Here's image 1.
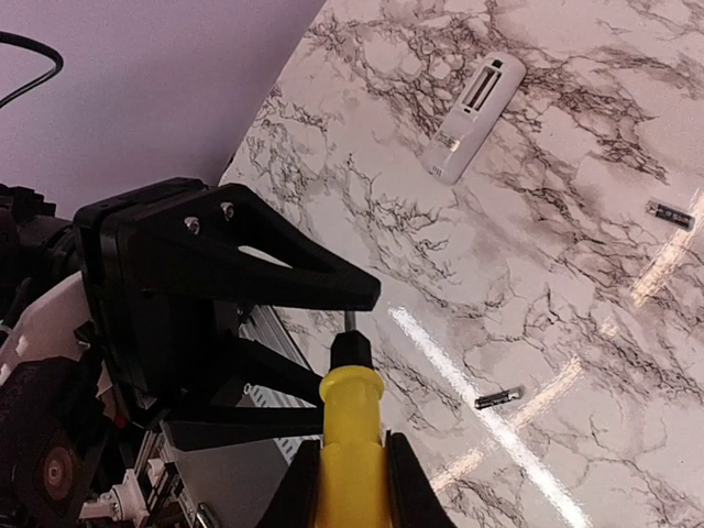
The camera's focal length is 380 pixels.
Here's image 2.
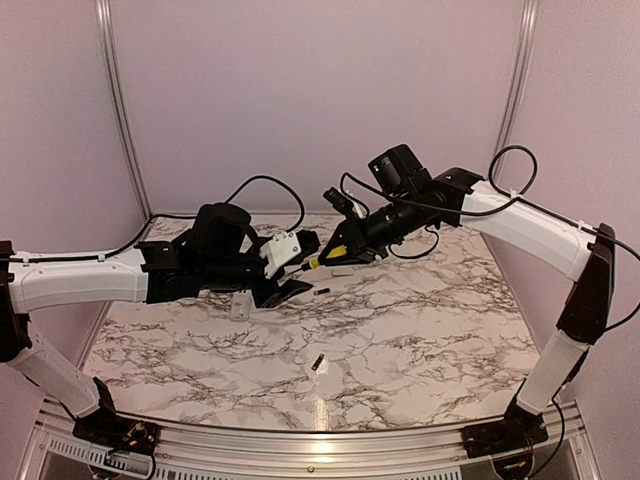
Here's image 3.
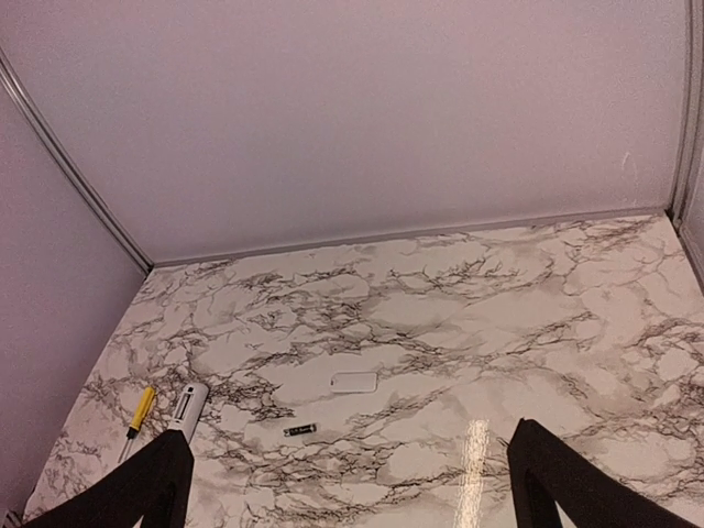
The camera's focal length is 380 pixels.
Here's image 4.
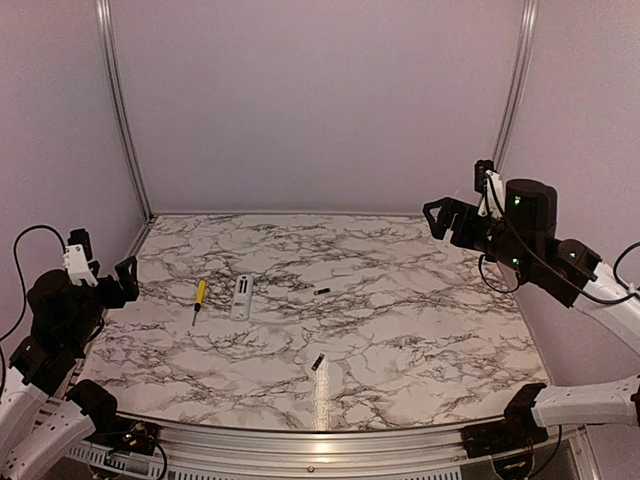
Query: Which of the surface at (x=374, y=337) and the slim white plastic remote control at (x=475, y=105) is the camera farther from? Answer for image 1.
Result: The surface at (x=374, y=337)
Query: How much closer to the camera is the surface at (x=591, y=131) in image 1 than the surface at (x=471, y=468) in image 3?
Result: 3.3 inches
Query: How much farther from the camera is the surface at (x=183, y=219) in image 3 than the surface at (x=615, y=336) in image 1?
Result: 21.6 inches
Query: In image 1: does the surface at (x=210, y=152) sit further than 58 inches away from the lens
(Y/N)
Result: N
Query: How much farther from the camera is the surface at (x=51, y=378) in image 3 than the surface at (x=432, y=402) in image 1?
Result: 12.4 inches
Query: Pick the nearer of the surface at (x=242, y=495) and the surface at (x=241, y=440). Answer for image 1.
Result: The surface at (x=241, y=440)
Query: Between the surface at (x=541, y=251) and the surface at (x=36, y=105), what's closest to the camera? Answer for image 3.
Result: The surface at (x=541, y=251)
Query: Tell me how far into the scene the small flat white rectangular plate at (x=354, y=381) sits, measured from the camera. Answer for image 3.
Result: 18.6 inches
